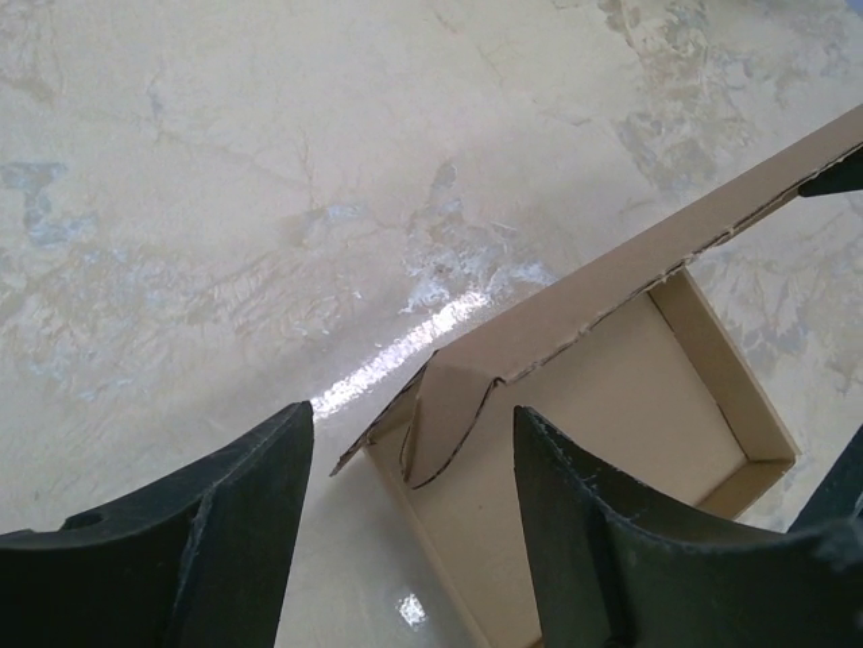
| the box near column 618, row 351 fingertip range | 21 centimeters |
